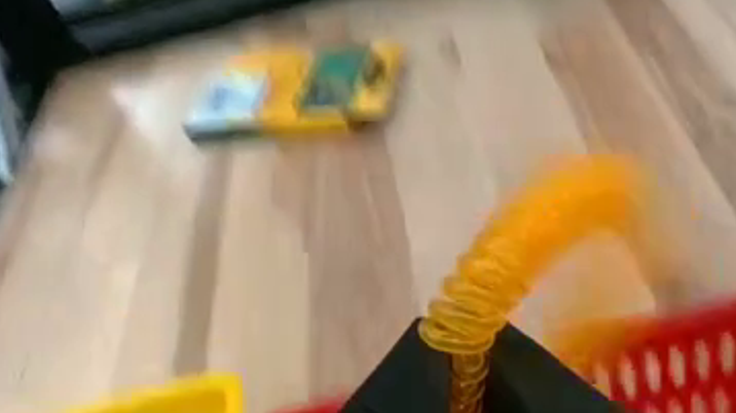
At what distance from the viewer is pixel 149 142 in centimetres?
40.0

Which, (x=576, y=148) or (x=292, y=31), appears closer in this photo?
(x=576, y=148)

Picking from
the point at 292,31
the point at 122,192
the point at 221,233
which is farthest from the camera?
the point at 292,31

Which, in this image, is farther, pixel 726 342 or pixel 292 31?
pixel 292 31

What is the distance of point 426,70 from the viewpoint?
14.92 inches

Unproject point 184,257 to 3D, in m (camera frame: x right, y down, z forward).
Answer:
(-0.088, 0.025, 0.322)

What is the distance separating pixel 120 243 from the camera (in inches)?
13.44

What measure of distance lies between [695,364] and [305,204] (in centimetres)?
19.6

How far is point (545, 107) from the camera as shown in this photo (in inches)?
13.02

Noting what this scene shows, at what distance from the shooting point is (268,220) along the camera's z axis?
0.326 meters

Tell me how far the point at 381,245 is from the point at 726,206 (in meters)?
0.143

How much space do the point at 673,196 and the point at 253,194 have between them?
0.197 metres

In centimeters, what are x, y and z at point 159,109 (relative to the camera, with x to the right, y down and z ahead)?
(-12.9, -5.9, 42.1)

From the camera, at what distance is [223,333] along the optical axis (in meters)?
0.283

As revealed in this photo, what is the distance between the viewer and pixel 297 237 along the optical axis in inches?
12.31

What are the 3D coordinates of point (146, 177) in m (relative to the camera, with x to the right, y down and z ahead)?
(-0.122, -0.016, 0.375)

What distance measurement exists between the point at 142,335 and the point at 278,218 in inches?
3.18

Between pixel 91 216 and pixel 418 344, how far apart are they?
312 mm

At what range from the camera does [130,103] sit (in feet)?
1.430

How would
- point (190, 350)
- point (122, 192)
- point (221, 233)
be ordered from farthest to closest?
point (122, 192) → point (221, 233) → point (190, 350)

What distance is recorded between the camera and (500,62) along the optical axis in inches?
14.41

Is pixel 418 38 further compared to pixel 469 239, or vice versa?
pixel 418 38

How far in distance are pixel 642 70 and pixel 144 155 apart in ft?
0.902
